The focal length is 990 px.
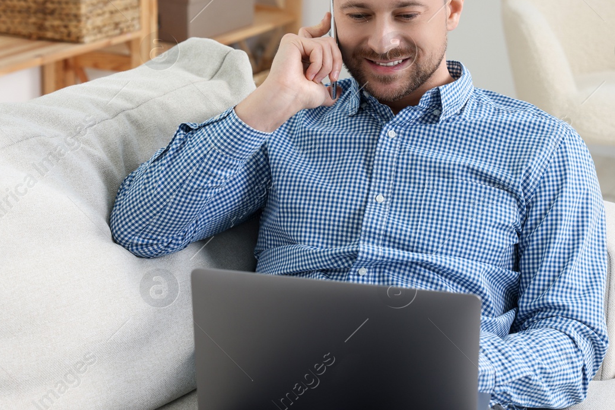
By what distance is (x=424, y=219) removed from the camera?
50.5 inches

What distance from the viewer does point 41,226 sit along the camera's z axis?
1124 millimetres

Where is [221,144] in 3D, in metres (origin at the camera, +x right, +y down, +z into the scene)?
(-0.11, -0.08, 1.26)

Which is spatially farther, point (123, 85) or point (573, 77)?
point (573, 77)

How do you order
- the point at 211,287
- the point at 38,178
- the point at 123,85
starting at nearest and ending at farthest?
the point at 211,287 → the point at 38,178 → the point at 123,85

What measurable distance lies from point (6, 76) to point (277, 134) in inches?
62.2

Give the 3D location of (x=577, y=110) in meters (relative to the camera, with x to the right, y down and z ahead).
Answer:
(0.68, -0.24, 2.50)

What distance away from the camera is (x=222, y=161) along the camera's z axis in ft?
4.13

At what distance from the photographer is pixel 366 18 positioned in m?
1.29

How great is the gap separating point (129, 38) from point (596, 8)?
4.50 feet

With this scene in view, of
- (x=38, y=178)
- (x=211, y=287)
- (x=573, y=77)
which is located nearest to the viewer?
(x=211, y=287)

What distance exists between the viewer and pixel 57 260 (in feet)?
3.68

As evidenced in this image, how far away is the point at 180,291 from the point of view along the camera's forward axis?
1255mm

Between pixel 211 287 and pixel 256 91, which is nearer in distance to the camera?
pixel 211 287

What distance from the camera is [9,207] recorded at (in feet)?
3.63

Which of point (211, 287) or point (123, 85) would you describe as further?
point (123, 85)

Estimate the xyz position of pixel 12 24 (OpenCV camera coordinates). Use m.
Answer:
(-0.79, -0.48, 2.61)

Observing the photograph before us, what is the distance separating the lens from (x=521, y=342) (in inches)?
45.6

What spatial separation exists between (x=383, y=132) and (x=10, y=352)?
0.56 m

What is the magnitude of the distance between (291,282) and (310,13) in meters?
2.76

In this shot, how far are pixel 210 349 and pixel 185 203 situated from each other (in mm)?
281

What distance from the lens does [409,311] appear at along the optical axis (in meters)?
0.95

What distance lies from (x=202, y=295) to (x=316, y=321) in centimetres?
12
